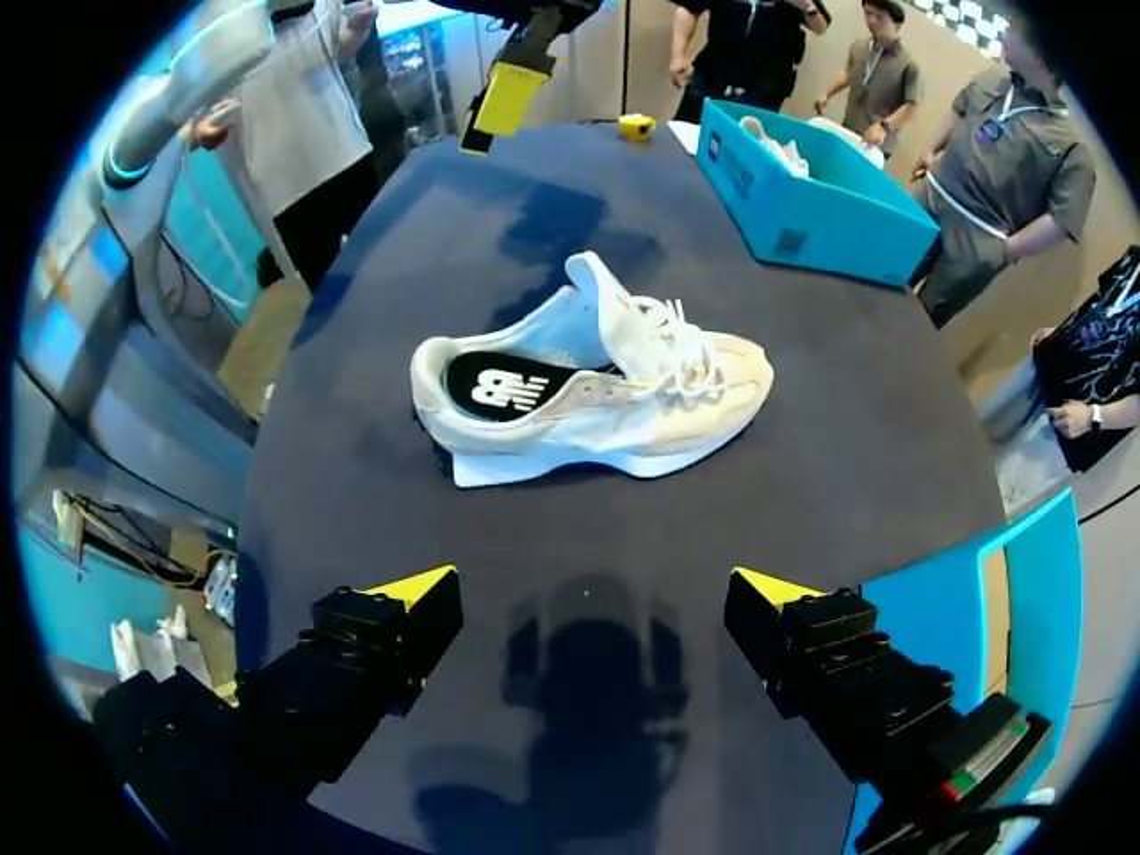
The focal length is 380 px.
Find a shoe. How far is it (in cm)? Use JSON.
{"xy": [602, 378], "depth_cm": 21.6}
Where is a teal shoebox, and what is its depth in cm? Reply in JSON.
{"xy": [845, 221], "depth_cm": 34.5}
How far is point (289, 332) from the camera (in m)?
1.42
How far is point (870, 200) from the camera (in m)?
0.30
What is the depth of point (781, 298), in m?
0.40
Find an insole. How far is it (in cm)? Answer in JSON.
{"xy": [496, 387], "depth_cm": 25.5}
